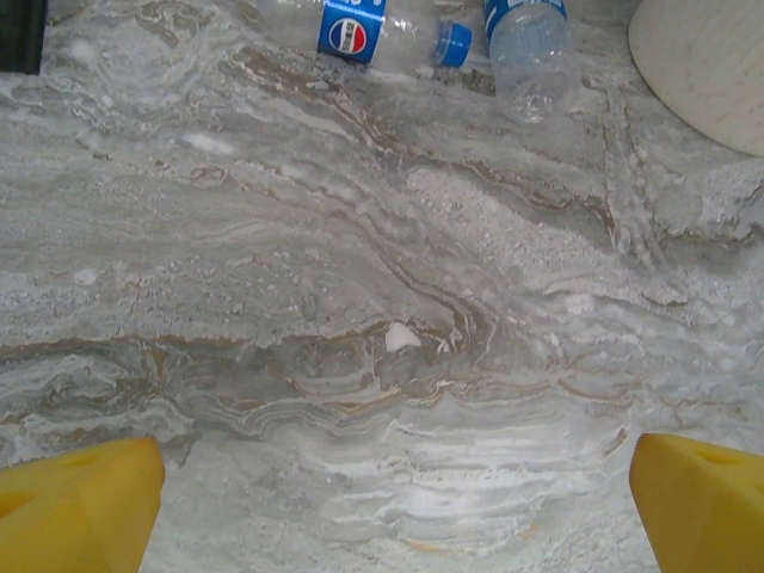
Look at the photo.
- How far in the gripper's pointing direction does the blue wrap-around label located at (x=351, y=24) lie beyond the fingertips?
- About 30.6 centimeters, forward only.
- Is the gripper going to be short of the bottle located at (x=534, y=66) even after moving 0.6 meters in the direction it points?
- no
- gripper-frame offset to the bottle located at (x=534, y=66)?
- You'd move 10.3 centimeters to the right, 7.1 centimeters up and 31.2 centimeters forward.
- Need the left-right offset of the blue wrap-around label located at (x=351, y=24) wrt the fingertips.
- From here, 3.0 centimeters to the left.
